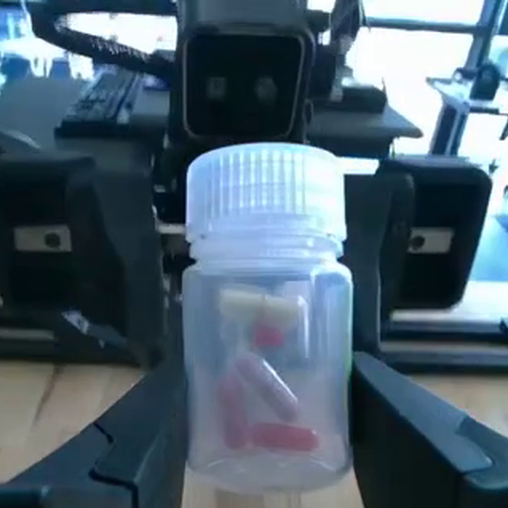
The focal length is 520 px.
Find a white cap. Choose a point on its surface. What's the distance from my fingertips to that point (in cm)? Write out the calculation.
Where the fingertips would meet: at (268, 377), depth ~ 10.9 cm
White cap: at (262, 186), depth ~ 9.4 cm
Ahead = object depth - fingertip depth = 9.4 - 10.9 = -1.5 cm
Right of the fingertips ~ -0.2 cm
Down from the fingertips ~ -3.7 cm
Distance = sqrt(ahead**2 + right**2 + down**2) = sqrt((-1.5)**2 + (-0.2)**2 + (-3.7)**2) = 4.0 cm
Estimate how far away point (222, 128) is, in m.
0.20
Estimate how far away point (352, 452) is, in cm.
9.3
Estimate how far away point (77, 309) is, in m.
0.20
